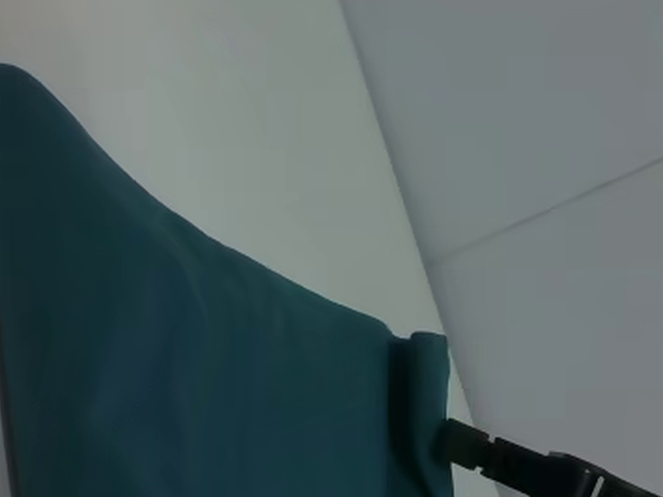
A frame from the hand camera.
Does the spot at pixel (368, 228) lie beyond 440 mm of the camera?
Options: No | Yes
Yes
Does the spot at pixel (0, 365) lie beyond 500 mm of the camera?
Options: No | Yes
No
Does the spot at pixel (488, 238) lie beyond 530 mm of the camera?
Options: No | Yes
Yes
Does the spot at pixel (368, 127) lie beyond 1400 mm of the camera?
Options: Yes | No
No
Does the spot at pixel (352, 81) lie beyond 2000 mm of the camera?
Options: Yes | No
No
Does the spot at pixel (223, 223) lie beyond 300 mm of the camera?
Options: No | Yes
Yes
